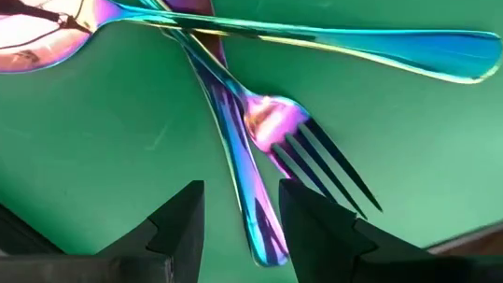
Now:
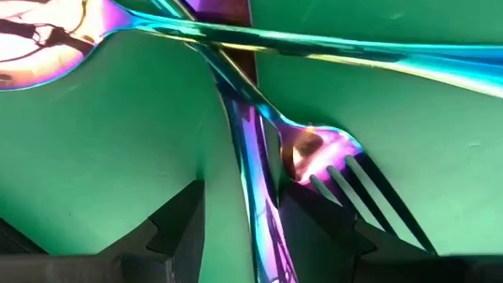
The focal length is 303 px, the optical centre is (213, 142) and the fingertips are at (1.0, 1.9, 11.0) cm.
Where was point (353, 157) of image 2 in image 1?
[303, 123]
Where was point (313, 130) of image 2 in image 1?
[270, 101]
